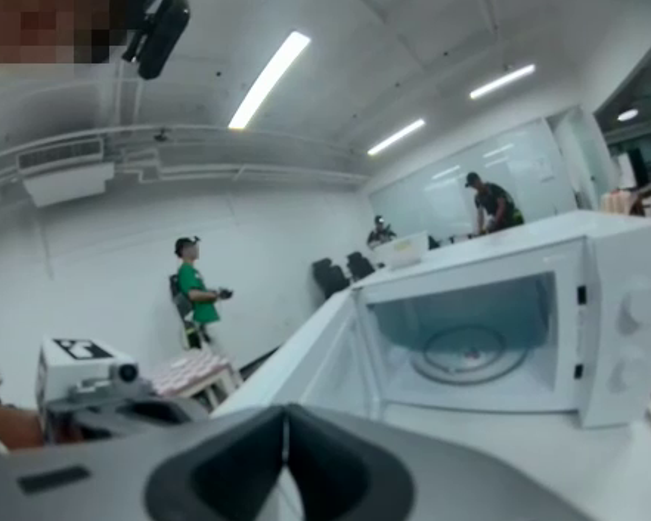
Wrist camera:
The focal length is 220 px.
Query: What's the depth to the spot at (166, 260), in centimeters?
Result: Roughly 239.7 cm from the viewpoint.
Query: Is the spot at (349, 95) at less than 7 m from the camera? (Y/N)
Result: Y.
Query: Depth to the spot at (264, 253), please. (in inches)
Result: Looks like 136.0 in.
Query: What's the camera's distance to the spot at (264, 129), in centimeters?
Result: Looks like 385.2 cm.
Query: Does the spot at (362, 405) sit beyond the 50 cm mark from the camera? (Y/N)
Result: N.
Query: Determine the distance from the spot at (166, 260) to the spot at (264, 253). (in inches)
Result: The distance is about 58.9 in.
